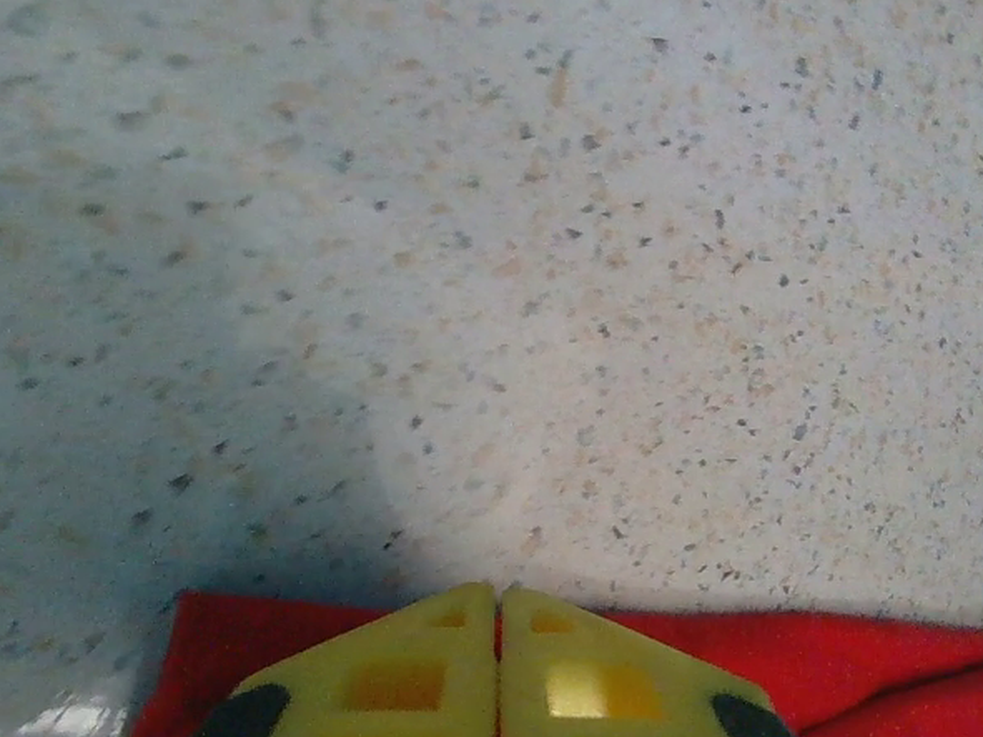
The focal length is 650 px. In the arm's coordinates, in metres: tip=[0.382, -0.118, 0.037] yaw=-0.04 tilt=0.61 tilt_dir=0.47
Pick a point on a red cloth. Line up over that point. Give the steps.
Red cloth: at (894, 702)
Going straight down, the gripper lands at: (425, 556)
Gap right in the image ~ 0.143 m
Gap up in the image ~ -0.075 m
Image right, in the arm's axes = (cos(yaw), sin(yaw)) = (cos(-0.04), sin(-0.04)) = (0.999, -0.040)
Image up, in the arm's axes = (-sin(yaw), cos(yaw)) = (0.040, 0.999)
Move = gap right * image right + gap up * image up = 0.143 * (0.999, -0.040) + (-0.075) * (0.040, 0.999) = (0.140, -0.081) m
Goal = tip + move = (0.382, -0.118) + (0.140, -0.081) = (0.522, -0.199) m
Length of the move = sqrt(0.140**2 + (-0.081)**2) = 0.162 m
Lined up to begin with (within 0.02 m)? 0.162 >= 0.02, so no
